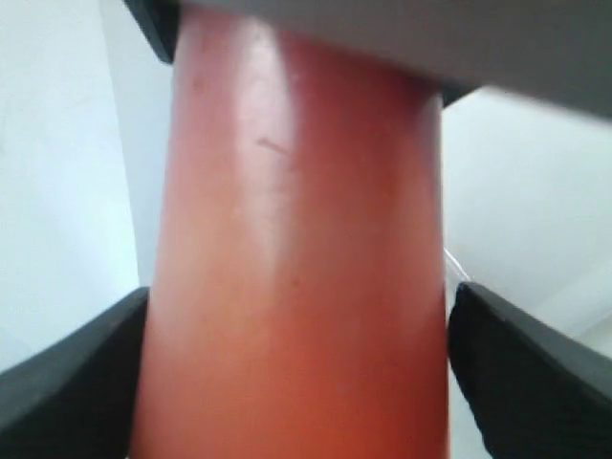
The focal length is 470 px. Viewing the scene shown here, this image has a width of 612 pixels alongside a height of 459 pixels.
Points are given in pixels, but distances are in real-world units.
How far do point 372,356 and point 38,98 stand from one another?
34.0cm

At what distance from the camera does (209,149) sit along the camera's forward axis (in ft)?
0.279

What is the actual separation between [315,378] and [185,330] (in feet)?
0.080

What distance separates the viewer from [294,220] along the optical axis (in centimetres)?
7.9

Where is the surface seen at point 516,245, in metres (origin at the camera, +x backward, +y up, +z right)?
(-0.236, -0.018, 0.106)

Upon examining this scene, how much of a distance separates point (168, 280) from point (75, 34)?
1.005ft

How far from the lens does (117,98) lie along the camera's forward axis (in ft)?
1.235

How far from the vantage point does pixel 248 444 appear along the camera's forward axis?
0.248ft

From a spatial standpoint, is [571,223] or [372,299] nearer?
[372,299]

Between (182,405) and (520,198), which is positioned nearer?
(182,405)

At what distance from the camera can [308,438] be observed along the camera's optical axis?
0.075 metres

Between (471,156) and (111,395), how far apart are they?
0.700 ft

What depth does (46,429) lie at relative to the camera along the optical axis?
0.070 meters

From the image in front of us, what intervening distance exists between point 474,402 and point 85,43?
0.341 meters

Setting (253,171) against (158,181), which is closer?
(253,171)

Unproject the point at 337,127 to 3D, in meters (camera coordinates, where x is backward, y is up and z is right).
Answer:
(-0.082, 0.014, 0.006)

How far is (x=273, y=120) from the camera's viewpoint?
8.1 centimetres

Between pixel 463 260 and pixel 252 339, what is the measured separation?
0.204m

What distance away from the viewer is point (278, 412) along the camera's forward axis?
2.97 inches

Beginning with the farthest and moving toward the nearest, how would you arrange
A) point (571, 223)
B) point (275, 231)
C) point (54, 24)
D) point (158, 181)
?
point (158, 181)
point (54, 24)
point (571, 223)
point (275, 231)

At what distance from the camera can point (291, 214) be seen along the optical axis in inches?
3.12

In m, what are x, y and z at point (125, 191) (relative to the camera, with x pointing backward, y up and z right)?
(-0.425, 0.015, -0.160)

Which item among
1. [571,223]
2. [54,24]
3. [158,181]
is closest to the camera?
[571,223]
